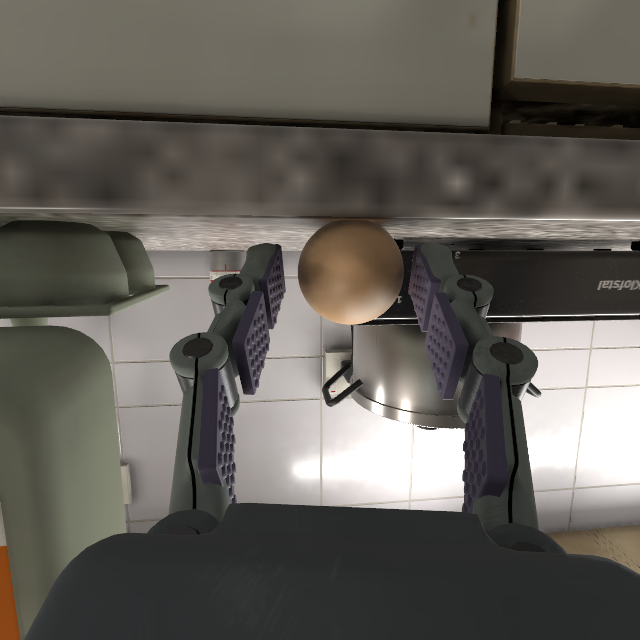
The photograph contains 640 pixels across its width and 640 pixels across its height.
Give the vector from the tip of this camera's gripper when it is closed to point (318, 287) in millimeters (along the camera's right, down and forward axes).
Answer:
(-11, 0, -12)

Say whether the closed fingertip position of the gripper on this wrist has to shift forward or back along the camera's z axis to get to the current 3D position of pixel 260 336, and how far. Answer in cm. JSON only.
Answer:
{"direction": "back", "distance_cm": 2.1}

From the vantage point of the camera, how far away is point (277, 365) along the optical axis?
2.443 feet

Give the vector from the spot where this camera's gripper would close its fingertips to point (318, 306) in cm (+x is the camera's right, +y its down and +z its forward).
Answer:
(-1.1, 0.6, -0.3)

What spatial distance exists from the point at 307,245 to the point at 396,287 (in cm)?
3.6

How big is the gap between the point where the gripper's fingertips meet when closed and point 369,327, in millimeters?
287

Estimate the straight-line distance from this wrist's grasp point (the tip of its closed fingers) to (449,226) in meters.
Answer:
0.060

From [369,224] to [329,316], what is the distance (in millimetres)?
36

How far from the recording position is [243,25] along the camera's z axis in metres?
0.127

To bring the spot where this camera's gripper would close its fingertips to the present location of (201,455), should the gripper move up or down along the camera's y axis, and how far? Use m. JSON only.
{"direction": "down", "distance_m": 0.038}

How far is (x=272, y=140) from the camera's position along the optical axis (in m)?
0.120

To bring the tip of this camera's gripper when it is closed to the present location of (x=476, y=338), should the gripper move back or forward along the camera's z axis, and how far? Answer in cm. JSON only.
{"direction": "back", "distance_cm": 3.7}

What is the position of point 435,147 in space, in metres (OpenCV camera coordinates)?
(0.040, -0.059, 0.127)

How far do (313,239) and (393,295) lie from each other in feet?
0.116

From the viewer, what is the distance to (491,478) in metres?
0.069

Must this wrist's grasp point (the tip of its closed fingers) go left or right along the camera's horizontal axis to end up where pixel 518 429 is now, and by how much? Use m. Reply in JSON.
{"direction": "right", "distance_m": 0.034}

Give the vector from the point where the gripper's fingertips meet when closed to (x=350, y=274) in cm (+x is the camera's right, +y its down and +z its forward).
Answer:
(0.0, -0.3, -2.1)

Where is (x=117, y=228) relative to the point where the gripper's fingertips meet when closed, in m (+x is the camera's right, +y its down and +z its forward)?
(-0.105, -0.032, 0.034)

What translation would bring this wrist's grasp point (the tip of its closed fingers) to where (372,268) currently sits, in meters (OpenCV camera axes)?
(0.007, -0.005, -0.020)

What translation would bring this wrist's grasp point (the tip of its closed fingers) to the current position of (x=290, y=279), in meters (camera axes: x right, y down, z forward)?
(-0.067, -0.068, 0.580)
